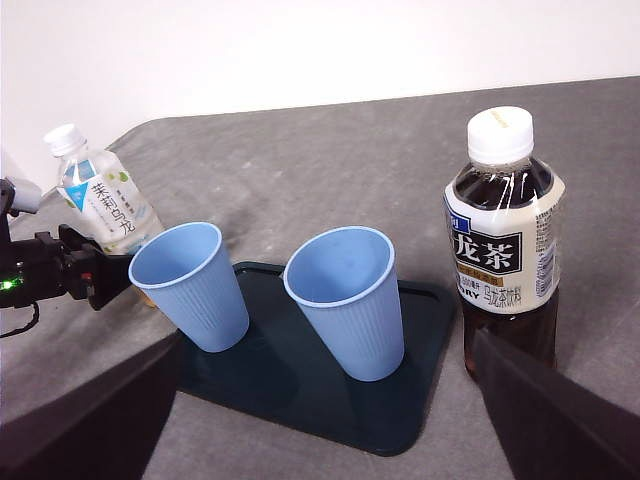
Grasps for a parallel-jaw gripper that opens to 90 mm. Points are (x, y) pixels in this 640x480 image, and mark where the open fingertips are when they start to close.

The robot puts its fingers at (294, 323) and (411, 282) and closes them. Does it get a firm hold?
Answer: Yes

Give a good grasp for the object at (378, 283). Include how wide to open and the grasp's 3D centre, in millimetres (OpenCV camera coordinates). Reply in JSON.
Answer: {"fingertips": [[291, 309], [403, 269]], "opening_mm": 90, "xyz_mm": [14, 38, 340]}

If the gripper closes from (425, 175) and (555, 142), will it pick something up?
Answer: Yes

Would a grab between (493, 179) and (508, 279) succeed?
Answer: No

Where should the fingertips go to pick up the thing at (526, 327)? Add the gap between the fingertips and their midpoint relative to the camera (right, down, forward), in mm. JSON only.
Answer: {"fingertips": [[425, 183], [589, 172]], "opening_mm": 78, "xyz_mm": [90, -31, 232]}

